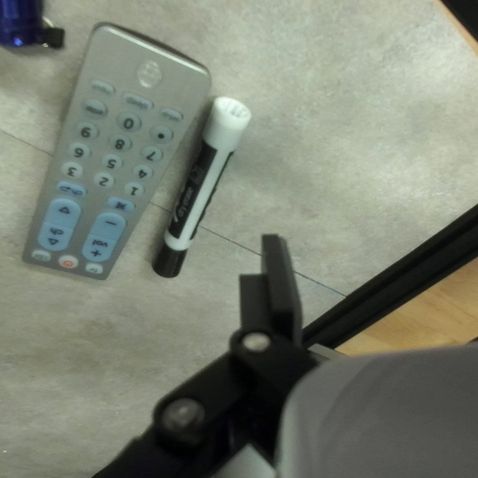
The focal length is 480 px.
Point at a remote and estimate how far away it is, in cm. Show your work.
Position in the image: (141, 85)
Opposite edges: (58, 139), (163, 173)
Span in the image = sqrt((163 - 58)**2 + (173 - 139)**2) = 110 px
Physical span ~ 4.7 cm
Depth = focal length * physical span / span in the image = 480 * 4.7 / 110 = 20.5 cm
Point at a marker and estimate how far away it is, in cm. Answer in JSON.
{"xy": [230, 115], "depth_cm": 21.6}
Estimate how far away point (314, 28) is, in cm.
20.7
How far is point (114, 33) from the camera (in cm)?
17.4
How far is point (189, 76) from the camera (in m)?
0.188
